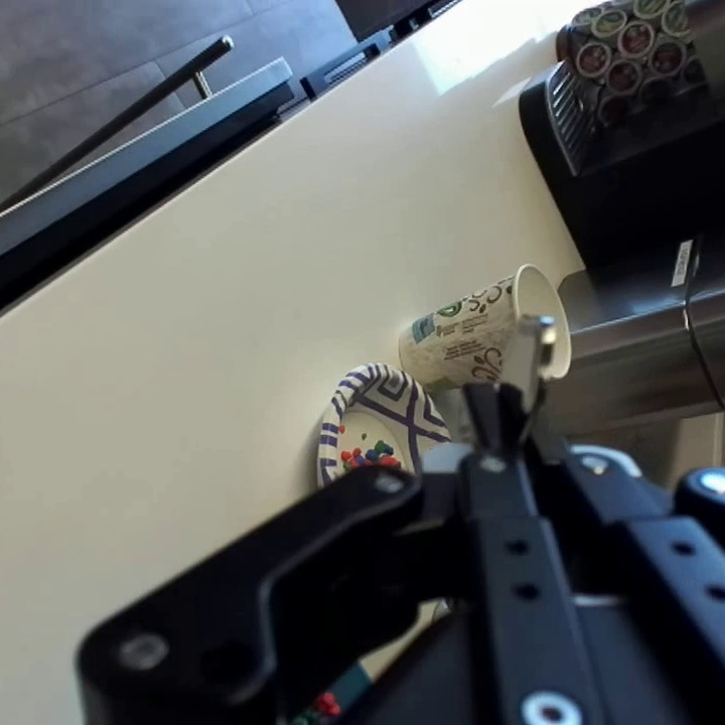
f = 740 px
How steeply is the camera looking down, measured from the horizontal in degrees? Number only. 36
